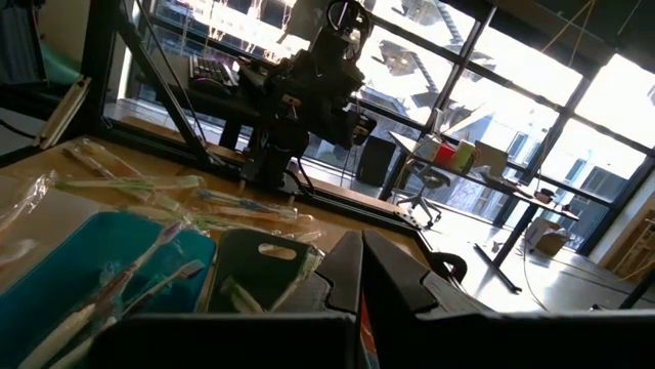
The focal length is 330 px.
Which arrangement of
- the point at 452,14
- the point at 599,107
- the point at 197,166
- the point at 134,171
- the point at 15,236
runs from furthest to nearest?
the point at 599,107 → the point at 452,14 → the point at 197,166 → the point at 134,171 → the point at 15,236

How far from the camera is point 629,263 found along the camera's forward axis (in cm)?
418.3

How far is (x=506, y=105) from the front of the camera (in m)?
3.747

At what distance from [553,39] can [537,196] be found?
1797 mm

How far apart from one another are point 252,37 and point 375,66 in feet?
4.263

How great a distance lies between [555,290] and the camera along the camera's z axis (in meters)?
3.228

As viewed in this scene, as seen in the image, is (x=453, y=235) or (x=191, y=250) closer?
(x=191, y=250)

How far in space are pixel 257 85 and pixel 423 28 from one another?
2.913 m

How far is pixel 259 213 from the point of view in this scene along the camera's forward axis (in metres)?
0.597

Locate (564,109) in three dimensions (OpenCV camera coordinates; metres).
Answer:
(2.646, -0.866, 3.790)

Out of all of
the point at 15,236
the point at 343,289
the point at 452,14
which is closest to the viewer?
the point at 343,289

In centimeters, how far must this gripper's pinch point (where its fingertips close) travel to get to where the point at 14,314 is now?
29.6

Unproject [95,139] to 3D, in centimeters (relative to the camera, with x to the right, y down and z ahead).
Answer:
(-45.0, -8.4, 62.0)

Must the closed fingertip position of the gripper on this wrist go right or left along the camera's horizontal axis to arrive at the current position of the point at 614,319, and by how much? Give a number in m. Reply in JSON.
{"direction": "right", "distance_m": 0.020}

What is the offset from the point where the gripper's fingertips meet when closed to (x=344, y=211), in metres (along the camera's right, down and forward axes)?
(0.012, 0.043, 0.648)

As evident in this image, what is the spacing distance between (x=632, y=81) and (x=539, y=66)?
1.112 metres

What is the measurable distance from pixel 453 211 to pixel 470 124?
41.26 inches

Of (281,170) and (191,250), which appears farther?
(281,170)

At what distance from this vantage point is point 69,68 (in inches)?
118.04

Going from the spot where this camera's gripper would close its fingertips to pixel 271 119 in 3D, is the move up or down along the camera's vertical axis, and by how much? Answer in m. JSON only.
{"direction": "up", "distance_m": 0.148}

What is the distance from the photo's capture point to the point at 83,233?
319 mm

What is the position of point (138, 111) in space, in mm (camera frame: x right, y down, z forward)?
(-1771, -662, 2982)

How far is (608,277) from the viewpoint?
14.283 feet

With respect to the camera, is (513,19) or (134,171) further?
(513,19)

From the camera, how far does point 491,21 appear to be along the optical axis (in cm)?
341.3

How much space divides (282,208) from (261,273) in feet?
0.778

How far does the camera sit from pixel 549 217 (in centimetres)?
413.9
